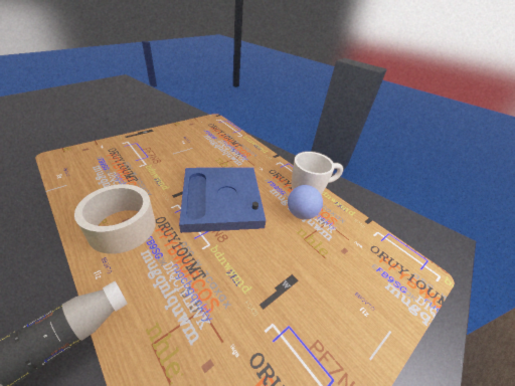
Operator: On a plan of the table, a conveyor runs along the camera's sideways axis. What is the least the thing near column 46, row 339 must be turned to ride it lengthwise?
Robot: 43°
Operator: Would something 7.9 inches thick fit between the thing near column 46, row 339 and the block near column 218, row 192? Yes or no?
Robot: no
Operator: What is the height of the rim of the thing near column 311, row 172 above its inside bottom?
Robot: 2.2 inches
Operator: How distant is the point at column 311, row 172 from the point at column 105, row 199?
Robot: 13.1 inches
